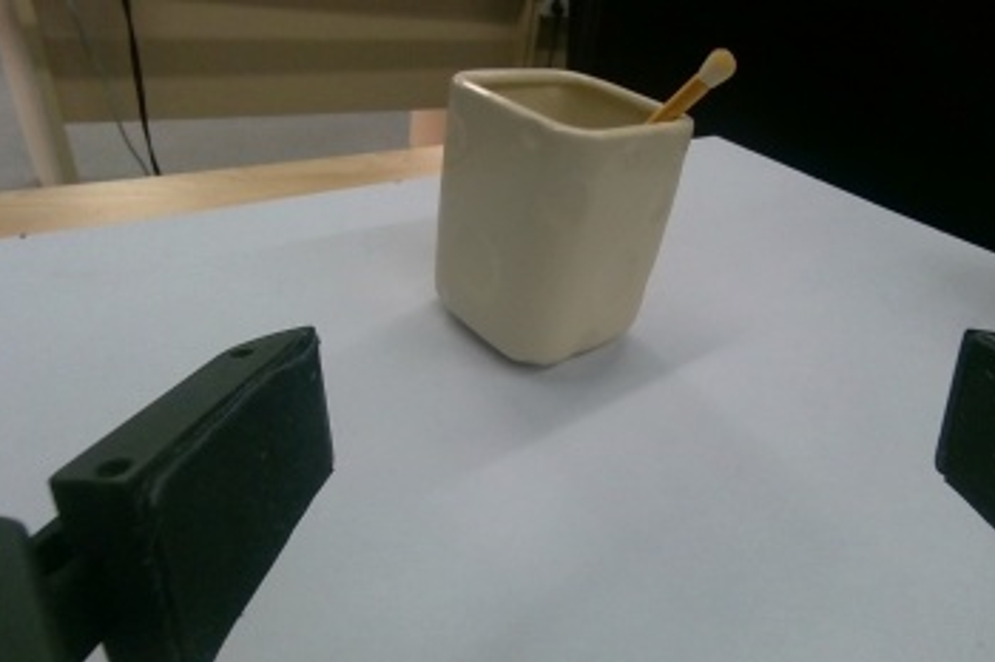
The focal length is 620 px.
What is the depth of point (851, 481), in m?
0.26
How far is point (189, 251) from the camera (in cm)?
30.2
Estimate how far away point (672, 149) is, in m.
0.24
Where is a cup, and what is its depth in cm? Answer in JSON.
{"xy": [555, 214], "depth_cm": 22.8}
